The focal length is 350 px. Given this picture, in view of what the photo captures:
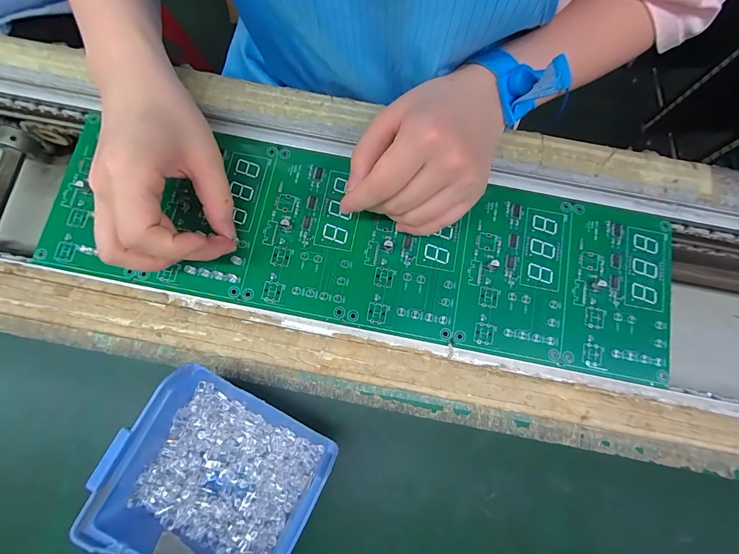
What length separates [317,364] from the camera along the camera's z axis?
0.772 feet

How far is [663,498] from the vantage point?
226 mm

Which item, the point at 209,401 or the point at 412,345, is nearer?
the point at 209,401

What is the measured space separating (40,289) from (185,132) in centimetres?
15.3

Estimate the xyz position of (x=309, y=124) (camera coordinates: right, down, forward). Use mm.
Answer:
(-46, -117, 270)

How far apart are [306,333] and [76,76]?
270 mm

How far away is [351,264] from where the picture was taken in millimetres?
259

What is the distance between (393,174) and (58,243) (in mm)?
250

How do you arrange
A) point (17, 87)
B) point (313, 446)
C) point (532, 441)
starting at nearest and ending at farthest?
point (313, 446)
point (532, 441)
point (17, 87)

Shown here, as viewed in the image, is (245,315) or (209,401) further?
(245,315)

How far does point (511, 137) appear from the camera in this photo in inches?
10.76

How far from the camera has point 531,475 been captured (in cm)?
22.5

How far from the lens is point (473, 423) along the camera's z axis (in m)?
0.23

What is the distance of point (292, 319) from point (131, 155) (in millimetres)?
133

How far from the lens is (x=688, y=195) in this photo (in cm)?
26.5

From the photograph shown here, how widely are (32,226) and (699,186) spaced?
610 millimetres

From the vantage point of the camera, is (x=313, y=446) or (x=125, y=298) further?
(x=125, y=298)

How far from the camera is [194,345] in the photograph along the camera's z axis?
0.775ft

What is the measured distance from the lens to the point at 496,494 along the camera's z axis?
8.74 inches

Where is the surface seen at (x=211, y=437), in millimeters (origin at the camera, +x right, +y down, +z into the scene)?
(-96, 98, 215)

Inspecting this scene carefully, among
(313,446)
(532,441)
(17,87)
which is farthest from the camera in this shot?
(17,87)

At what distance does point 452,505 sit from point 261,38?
15.89 inches

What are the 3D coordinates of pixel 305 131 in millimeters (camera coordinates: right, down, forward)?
(-49, -111, 269)
